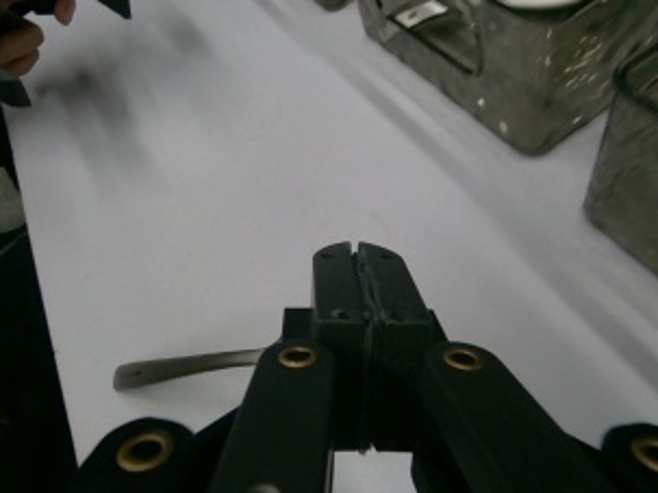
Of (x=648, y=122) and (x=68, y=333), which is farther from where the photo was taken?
(x=68, y=333)

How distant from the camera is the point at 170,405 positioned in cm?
22.0

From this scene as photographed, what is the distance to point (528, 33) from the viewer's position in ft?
0.566

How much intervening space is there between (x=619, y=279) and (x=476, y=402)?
0.519ft

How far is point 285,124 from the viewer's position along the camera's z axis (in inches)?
11.27

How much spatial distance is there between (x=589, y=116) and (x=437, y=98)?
0.074 m

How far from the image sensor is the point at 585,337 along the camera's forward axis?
0.601 feet

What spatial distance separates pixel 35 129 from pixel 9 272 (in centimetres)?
11.9

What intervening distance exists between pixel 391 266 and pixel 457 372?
0.116 ft

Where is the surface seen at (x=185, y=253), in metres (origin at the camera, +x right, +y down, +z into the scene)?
(-0.081, 0.004, 0.262)

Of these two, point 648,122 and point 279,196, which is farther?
point 279,196

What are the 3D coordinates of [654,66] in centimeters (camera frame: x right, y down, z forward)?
(10.2, -5.6, 15.2)

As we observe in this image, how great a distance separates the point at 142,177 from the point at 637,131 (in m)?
0.268

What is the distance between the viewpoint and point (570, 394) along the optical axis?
176 mm

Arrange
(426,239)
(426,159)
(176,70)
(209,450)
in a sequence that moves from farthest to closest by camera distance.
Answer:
1. (176,70)
2. (426,159)
3. (426,239)
4. (209,450)

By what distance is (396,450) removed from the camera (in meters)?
0.082

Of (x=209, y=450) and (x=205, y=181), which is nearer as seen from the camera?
(x=209, y=450)

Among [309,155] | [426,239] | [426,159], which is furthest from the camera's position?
[309,155]

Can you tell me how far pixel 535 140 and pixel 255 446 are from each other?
0.204 m

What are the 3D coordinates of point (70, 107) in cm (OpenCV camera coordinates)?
(-21.0, -11.3, 37.2)

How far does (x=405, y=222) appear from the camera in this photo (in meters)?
0.230

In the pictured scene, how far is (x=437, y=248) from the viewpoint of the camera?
219 mm

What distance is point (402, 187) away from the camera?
0.786 feet
